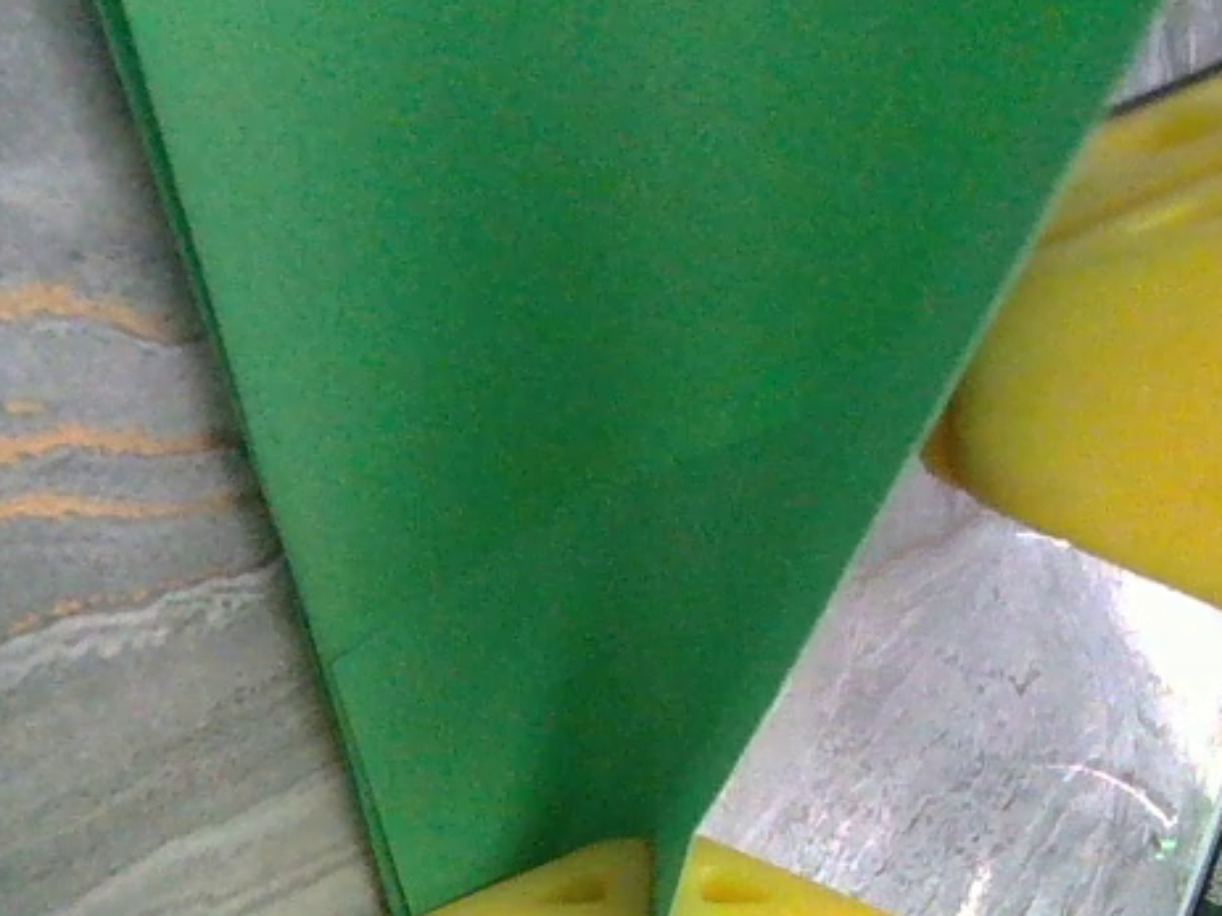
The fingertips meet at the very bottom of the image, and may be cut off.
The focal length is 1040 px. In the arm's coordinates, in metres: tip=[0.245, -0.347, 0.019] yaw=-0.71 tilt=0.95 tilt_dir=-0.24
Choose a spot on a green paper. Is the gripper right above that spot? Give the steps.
Green paper: at (608, 204)
Going straight down, the gripper lands at: (586, 877)
Offset right in the image ≈ -0.012 m (as if seen from straight overhead; perspective puts the point's pixel right of the landing spot)
Offset up in the image ≈ 0.058 m
Image right, in the arm's axes = (cos(yaw), sin(yaw)) = (cos(-0.71), sin(-0.71)) = (0.758, -0.652)
Image up, in the arm's axes = (-sin(yaw), cos(yaw)) = (0.652, 0.758)
Move = offset right * image right + offset up * image up = -0.012 * (0.758, -0.652) + 0.058 * (0.652, 0.758) = (0.029, 0.052) m
Target = tip + move = (0.245, -0.347) + (0.029, 0.052) = (0.274, -0.295) m
Length of the move = sqrt(0.029^2 + 0.052^2) = 0.060 m
Lined up (within 0.02 m)? 0.060 >= 0.02, so no
